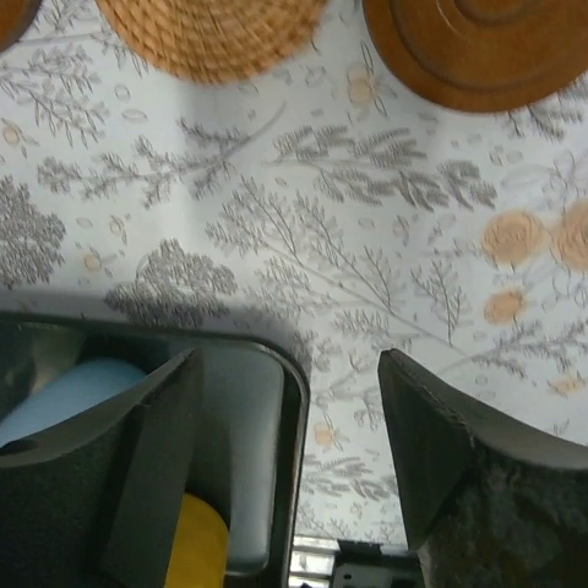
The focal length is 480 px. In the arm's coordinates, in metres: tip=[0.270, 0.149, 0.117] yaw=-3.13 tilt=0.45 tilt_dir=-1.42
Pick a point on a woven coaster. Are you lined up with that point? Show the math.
Woven coaster: pixel (213, 42)
Spot straight below the gripper: (308, 247)
Gap right in the image: about -0.041 m
Gap up in the image: about 0.094 m
Image right, in the arm's axes = (cos(yaw), sin(yaw)) = (cos(-3.13), sin(-3.13)) = (-1.000, -0.012)
Image up, in the arm's axes = (-sin(yaw), cos(yaw)) = (0.012, -1.000)
Move = gap right * image right + gap up * image up = -0.041 * (-1.000, -0.012) + 0.094 * (0.012, -1.000) = (0.042, -0.094) m
Goal = tip + move = (0.270, 0.149) + (0.042, -0.094) = (0.312, 0.055) m
Length of the move = sqrt(0.042^2 + (-0.094)^2) = 0.103 m
Lined up (within 0.02 m)? 0.103 >= 0.02, so no
